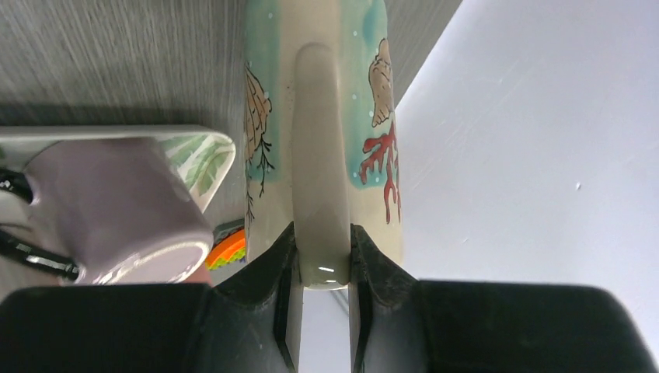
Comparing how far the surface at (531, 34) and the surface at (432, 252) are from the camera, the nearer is the surface at (531, 34).
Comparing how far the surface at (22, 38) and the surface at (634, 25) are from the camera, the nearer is the surface at (22, 38).
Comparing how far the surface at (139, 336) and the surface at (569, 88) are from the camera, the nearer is the surface at (139, 336).
